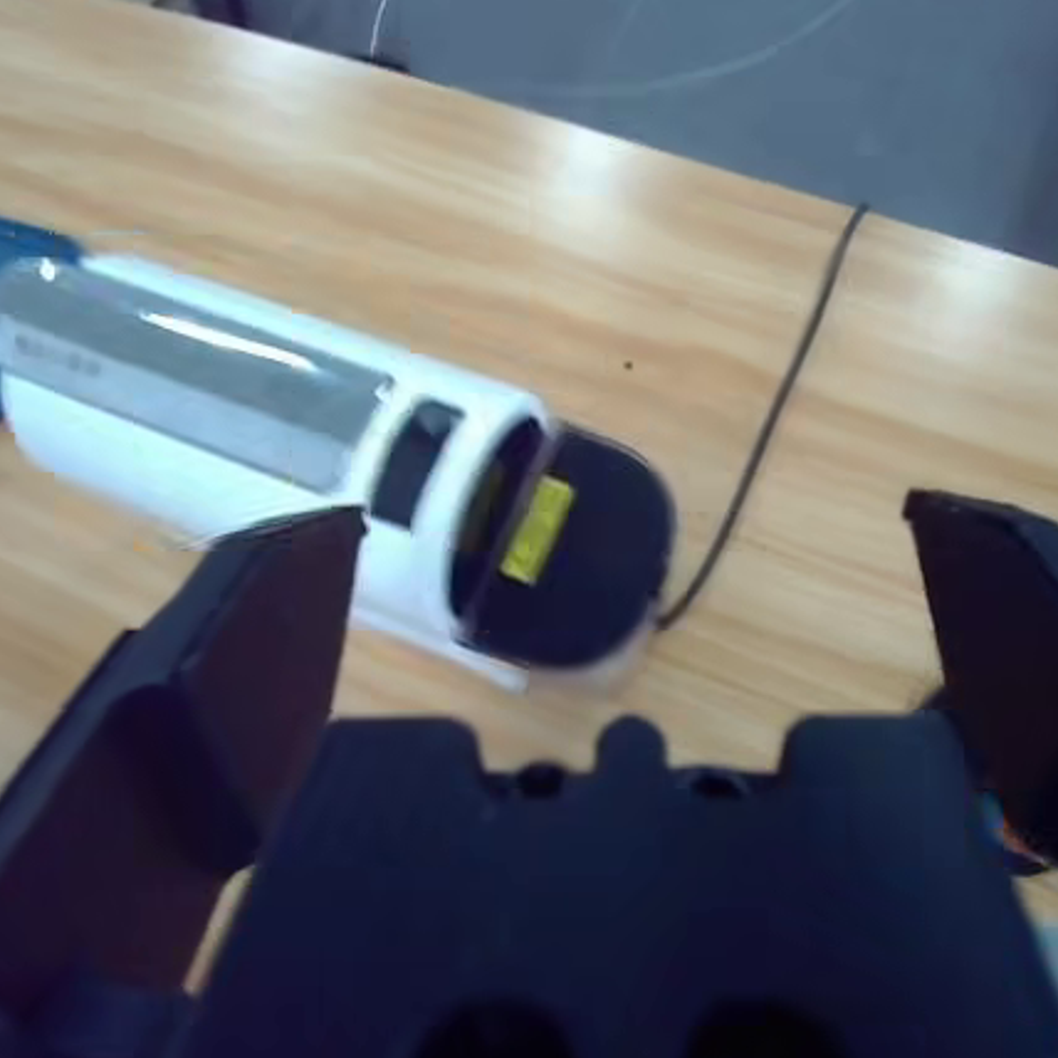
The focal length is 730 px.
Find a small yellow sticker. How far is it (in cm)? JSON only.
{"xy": [537, 530], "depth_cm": 30.4}
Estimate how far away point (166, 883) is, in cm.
7.5
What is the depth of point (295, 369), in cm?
27.3
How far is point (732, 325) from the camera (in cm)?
52.5
